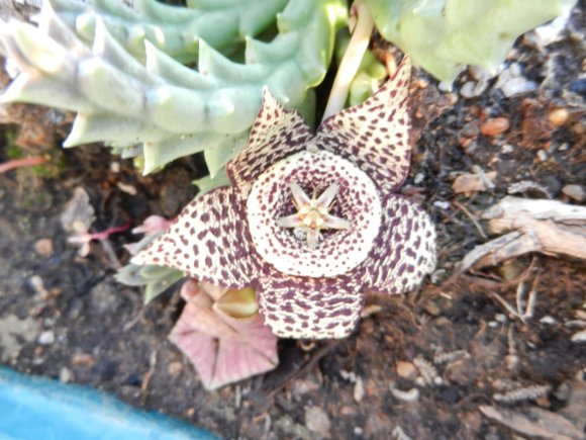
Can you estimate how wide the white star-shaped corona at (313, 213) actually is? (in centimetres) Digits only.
1.4
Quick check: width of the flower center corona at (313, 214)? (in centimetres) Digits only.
2.7
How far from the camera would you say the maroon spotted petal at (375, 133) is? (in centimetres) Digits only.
16.8
